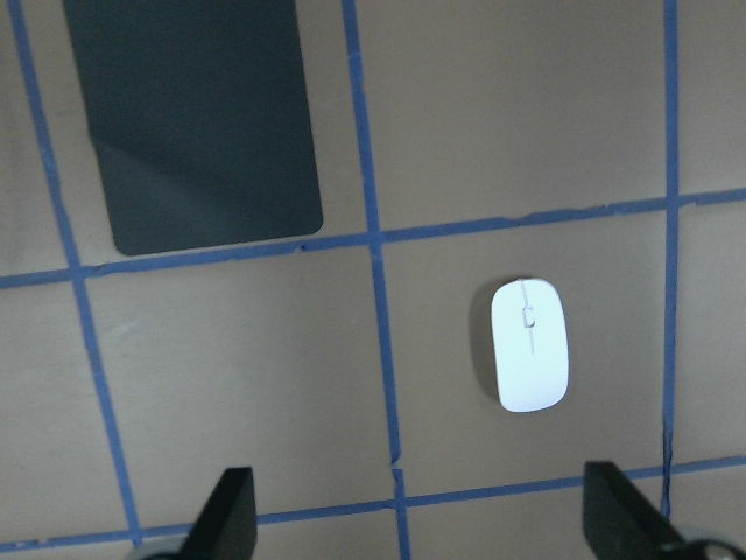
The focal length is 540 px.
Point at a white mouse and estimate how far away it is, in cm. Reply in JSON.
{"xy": [529, 335], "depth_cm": 42.6}
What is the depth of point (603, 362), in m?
0.460
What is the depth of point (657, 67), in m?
0.404
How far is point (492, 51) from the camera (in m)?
0.397
